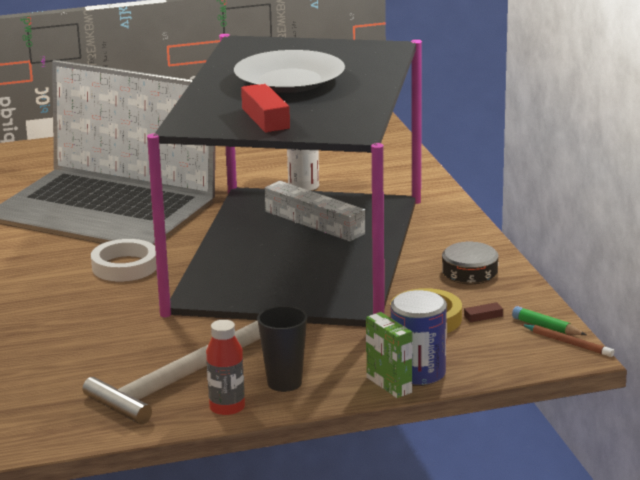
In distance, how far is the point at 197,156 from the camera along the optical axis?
2.76m

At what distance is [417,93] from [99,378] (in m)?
0.75

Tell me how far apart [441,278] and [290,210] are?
1.001 feet

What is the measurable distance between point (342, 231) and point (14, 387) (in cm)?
61.9

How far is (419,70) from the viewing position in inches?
104.52

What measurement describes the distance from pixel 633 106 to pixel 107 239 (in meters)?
0.89

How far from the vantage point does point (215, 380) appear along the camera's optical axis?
7.003 ft

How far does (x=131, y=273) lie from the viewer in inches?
98.91

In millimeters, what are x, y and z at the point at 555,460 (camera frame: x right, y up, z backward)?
(455, -426, -3192)

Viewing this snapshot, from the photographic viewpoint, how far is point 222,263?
8.325ft

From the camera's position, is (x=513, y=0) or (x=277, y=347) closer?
(x=277, y=347)

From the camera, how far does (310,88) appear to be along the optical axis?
244.1 centimetres

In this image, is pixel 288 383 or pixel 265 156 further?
pixel 265 156

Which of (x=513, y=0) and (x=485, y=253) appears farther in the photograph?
(x=513, y=0)

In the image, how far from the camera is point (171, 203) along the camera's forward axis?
2746 millimetres

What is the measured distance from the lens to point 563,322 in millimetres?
2324

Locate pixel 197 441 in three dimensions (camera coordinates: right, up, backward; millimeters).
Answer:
(-156, -256, -2102)

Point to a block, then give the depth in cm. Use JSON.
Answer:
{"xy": [483, 312], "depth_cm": 236.9}
